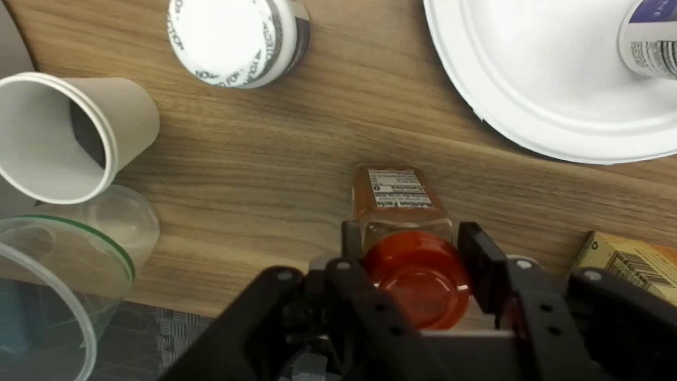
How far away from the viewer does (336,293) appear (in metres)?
0.11

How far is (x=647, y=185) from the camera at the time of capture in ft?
0.78

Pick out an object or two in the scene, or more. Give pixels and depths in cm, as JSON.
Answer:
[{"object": "red cap", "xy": [418, 280], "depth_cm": 14.3}]

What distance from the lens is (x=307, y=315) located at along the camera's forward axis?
4.55 inches

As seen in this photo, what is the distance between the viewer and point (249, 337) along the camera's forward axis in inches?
3.61

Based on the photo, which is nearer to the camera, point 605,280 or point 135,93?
point 605,280

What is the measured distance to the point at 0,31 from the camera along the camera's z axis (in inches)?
8.09

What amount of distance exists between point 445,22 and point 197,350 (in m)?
0.18

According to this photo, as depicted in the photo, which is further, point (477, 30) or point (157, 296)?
point (157, 296)

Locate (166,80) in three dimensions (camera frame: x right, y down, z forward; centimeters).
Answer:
(-10.2, -6.6, 22.8)

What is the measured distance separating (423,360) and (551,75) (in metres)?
0.19

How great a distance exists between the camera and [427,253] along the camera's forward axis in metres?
0.14

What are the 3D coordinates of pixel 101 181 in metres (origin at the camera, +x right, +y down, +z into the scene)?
(-0.112, -0.006, 0.182)

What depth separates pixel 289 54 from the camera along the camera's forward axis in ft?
0.52

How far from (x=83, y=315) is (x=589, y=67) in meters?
0.28

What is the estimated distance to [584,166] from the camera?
23.5cm

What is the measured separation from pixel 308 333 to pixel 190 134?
168 mm

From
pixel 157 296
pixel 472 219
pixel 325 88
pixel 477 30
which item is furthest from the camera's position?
pixel 157 296
